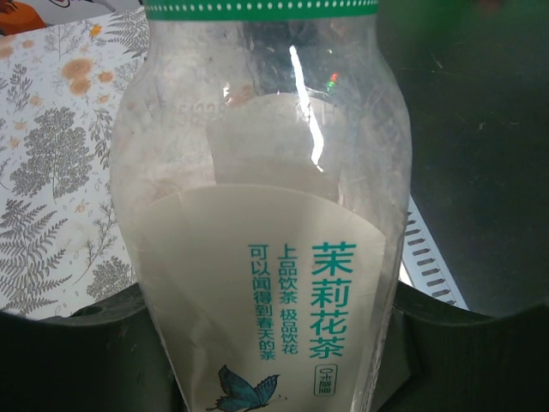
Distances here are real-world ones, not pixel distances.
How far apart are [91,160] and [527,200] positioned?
0.518 metres

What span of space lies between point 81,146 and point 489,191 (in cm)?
50.4

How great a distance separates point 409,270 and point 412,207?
0.073 metres

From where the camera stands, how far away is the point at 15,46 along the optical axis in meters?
0.545

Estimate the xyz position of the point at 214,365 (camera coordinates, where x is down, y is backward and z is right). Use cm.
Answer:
(3.5, -7.5, -1.3)

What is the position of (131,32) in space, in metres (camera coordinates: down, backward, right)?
(-0.284, -0.542, -0.228)

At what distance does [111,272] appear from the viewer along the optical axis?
0.360 meters

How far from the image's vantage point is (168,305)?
6.9 centimetres

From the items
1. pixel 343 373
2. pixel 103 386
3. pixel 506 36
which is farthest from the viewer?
pixel 506 36

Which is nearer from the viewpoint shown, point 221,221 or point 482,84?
point 221,221

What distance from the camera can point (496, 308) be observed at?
31.8 cm

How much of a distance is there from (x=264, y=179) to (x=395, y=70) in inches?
18.98

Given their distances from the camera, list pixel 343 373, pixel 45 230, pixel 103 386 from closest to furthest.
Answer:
1. pixel 103 386
2. pixel 343 373
3. pixel 45 230

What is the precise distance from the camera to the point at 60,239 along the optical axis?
15.03 inches

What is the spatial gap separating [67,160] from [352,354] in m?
0.465

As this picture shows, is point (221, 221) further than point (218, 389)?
No

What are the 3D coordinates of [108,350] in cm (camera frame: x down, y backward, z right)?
(2.4, -5.6, -2.8)

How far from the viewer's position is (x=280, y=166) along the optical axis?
0.056m

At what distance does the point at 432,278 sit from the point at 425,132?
0.185 m

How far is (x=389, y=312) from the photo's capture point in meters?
0.073

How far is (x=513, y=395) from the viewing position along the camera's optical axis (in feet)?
0.135

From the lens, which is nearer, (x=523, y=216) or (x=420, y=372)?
(x=420, y=372)

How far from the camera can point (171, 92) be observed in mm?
60
